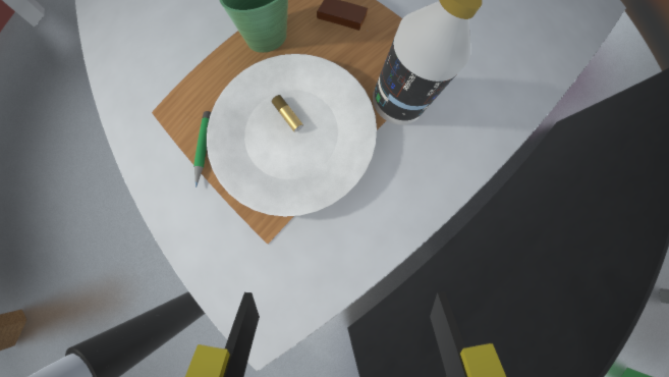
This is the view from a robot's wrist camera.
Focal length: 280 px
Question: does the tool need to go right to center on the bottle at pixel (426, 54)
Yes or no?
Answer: Yes.

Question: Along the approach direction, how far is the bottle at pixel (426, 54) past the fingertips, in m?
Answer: 0.133 m.

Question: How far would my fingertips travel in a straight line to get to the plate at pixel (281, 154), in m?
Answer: 0.228 m.

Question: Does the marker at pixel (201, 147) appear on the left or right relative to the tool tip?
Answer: Left.

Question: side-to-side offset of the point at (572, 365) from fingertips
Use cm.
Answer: Right by 33.4 cm.

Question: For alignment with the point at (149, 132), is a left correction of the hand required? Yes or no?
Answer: Yes.

